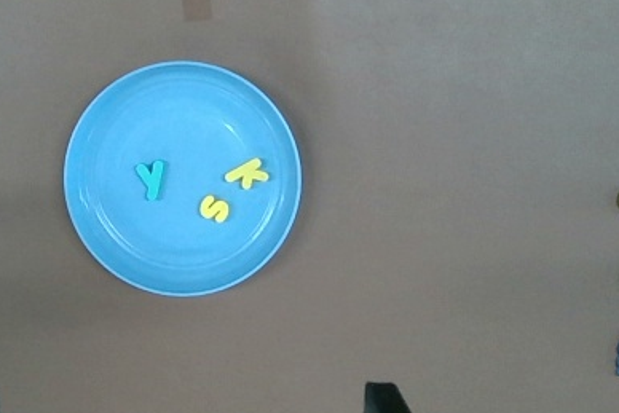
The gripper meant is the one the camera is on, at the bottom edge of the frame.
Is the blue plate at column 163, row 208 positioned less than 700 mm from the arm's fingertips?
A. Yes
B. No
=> A.
